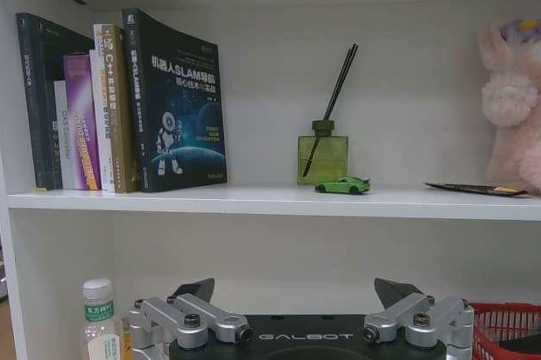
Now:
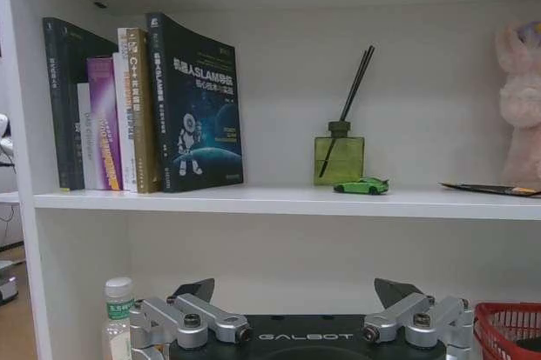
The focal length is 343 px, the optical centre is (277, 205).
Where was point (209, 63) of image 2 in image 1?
[190, 61]
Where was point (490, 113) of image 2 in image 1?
[475, 112]
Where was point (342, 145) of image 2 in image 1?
[326, 144]
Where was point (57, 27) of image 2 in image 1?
[31, 23]
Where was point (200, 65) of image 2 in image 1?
[181, 63]
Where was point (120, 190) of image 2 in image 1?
[98, 189]
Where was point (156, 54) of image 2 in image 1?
[132, 51]
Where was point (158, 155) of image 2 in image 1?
[136, 154]
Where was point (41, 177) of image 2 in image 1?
[15, 177]
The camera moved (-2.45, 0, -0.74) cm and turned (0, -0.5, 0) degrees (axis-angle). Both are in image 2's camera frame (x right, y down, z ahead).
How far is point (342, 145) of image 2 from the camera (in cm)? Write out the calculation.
Match in image 1: (326, 144)
Lens distortion: small
Without the rotation = (326, 144) rotated by (0, 0.5, 0) degrees = (329, 144)
Shift in x = 329 - 342 = -13 px
Pixels from centre = 329 - 277 = 52 px
Depth = (focal length * move right - pixels from centre * move ahead) / shift = (343 * (-2.45) - 52 * (-0.74)) / (-13) = (-840.35 - (-38.48)) / (-13) = -801.87 / (-13) = 61.7 cm
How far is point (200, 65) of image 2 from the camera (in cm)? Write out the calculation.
Match in image 1: (181, 63)
Lens distortion: small
Without the rotation = (181, 63) rotated by (0, 0.5, 0) degrees = (184, 63)
Shift in x = 184 - 200 = -16 px
Pixels from centre = 184 - 277 = -93 px
Depth = (focal length * move right - pixels from centre * move ahead) / shift = (343 * (-2.45) - (-93) * (-0.74)) / (-16) = (-840.35 - 68.82) / (-16) = -909.17 / (-16) = 56.8 cm
